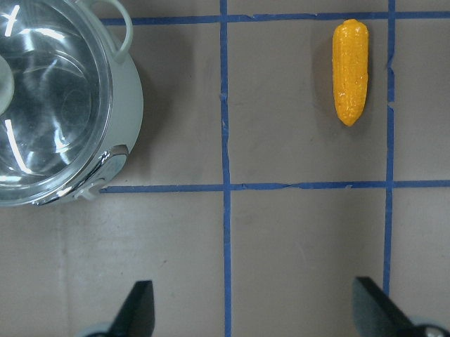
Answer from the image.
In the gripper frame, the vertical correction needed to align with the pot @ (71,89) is 13 cm up.
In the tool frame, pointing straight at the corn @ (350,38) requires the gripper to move up.
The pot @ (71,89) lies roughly 36 cm from the fingertips.
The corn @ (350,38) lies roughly 37 cm from the fingertips.
